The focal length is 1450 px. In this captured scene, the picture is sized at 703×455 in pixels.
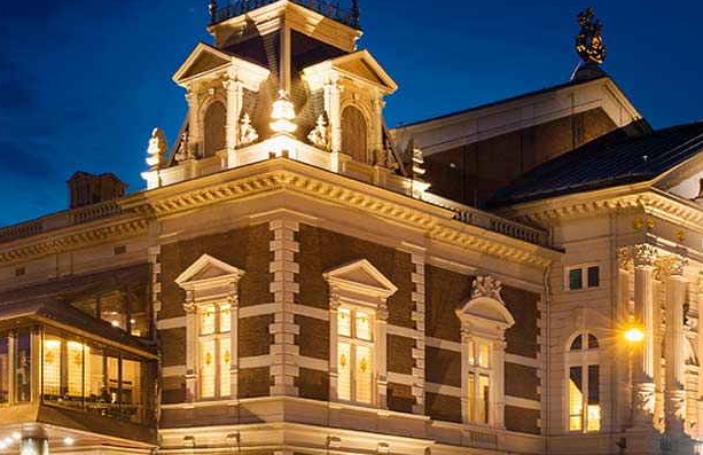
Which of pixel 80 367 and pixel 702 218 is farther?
pixel 702 218

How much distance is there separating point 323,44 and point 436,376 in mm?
12796

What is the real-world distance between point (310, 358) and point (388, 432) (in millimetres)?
4311

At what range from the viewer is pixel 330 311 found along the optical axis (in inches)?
1932

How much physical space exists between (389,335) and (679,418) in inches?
542

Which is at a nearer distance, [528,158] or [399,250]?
[399,250]

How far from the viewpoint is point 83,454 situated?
169 feet

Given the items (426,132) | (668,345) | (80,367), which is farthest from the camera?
(426,132)

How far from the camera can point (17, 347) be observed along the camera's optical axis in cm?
4977

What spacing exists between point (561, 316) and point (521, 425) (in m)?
4.85

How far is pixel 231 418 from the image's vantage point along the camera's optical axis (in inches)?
1888

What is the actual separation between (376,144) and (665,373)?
1561 centimetres

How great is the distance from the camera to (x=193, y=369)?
164ft

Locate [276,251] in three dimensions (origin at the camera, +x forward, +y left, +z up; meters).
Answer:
(47.75, 2.45, -0.79)

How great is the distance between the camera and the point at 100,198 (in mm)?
59977

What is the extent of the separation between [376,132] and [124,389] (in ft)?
42.0

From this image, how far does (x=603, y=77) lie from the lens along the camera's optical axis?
2644 inches

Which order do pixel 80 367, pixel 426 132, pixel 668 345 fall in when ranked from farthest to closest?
pixel 426 132, pixel 668 345, pixel 80 367

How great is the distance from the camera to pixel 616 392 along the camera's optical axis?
186 feet

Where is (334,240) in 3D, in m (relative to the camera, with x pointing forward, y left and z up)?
(49.69, 0.59, -0.43)

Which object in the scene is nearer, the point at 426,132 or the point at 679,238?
the point at 679,238

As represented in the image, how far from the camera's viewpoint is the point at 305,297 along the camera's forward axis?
4820cm

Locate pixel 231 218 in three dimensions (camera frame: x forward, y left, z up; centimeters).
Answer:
(4957, 410, 31)
